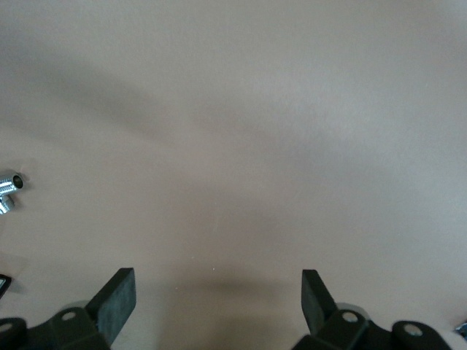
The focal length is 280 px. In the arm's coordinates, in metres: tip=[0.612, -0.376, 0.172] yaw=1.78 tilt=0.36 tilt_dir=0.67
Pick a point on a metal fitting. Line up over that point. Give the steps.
Metal fitting: at (7, 192)
Going straight down, the gripper lands at: (199, 171)
Offset right in the image ~ -0.195 m
Offset up in the image ~ 0.001 m
Image right, in the arm's axes = (cos(yaw), sin(yaw)) = (cos(1.78), sin(1.78)) = (-0.208, 0.978)
Image up, in the arm's axes = (-sin(yaw), cos(yaw)) = (-0.978, -0.208)
Move = offset right * image right + offset up * image up = -0.195 * (-0.208, 0.978) + 0.001 * (-0.978, -0.208) = (0.040, -0.191) m
New position = tip + move = (0.612, -0.376) + (0.040, -0.191) = (0.652, -0.567) m
Distance to move = sqrt(0.040**2 + (-0.191)**2) = 0.195 m
Lined up before the move (within 0.02 m)? 0.195 >= 0.02, so no
